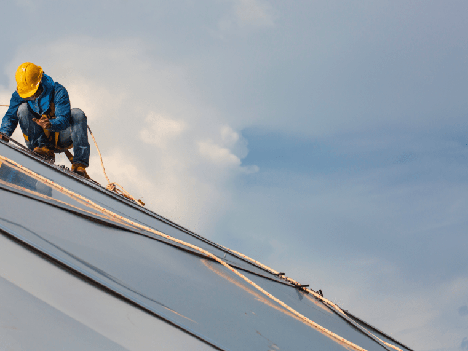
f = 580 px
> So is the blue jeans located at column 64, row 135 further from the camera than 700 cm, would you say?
nope
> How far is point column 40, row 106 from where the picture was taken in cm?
approximately 476 cm
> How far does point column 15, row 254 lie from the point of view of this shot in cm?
approximately 202 cm
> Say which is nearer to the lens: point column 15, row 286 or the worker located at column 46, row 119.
point column 15, row 286
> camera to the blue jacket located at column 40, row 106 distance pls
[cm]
approximately 476 cm
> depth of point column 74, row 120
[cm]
approximately 488 cm
